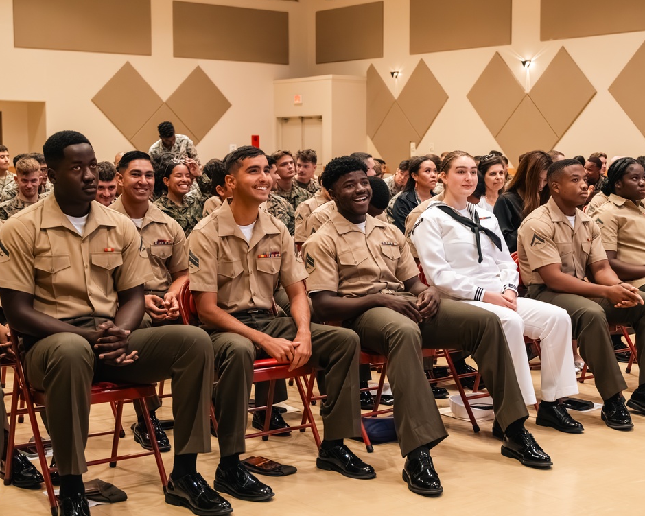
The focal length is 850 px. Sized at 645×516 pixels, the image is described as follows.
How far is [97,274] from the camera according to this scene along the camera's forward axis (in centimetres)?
353

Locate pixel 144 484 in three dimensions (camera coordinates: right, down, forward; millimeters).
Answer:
(-786, 998, 3752)

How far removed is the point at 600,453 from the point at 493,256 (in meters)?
1.22

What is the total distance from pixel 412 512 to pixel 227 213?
5.24ft

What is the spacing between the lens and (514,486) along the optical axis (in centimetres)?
371

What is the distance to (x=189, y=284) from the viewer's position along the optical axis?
153 inches

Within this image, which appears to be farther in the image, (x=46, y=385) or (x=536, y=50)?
(x=536, y=50)

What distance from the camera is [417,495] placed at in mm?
3620

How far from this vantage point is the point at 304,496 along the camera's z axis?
3590 mm

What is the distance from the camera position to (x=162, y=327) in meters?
3.52

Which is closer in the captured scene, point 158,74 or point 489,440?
point 489,440

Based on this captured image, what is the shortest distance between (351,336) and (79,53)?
1155cm

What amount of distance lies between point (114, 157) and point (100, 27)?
7.10ft

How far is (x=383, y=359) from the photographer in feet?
13.5

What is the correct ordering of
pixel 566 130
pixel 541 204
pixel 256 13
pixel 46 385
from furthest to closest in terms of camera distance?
pixel 256 13
pixel 566 130
pixel 541 204
pixel 46 385

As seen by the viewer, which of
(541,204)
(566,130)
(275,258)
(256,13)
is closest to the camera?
(275,258)

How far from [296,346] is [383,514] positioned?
2.76 feet

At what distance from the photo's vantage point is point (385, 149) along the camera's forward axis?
15486 mm

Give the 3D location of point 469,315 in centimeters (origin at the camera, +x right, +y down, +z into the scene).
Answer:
(72, 28, 416)

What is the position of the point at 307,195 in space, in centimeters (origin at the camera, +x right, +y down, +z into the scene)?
(-14, -61, 834)

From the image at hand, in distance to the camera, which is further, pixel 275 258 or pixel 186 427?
pixel 275 258

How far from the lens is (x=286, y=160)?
788cm

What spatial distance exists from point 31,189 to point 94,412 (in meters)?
2.46
